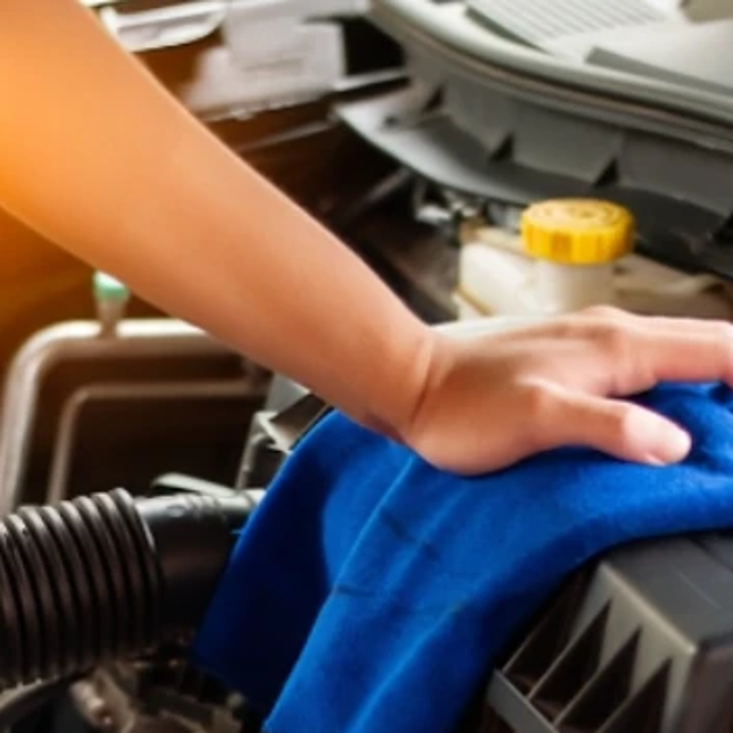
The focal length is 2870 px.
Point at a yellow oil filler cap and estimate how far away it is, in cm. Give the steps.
Pixel: (578, 231)
Opposite edges: (522, 229), (634, 233)
Size in pixels = sqrt((634 - 522)^2 + (233 - 229)^2) = 112 px
Real size: about 6.0 cm
Distance = focal length * real size / size in pixels = 2870 * 6.0 / 112 = 153.8 cm
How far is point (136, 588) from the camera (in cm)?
147.4
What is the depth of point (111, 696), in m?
1.678
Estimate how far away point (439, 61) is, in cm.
177.4
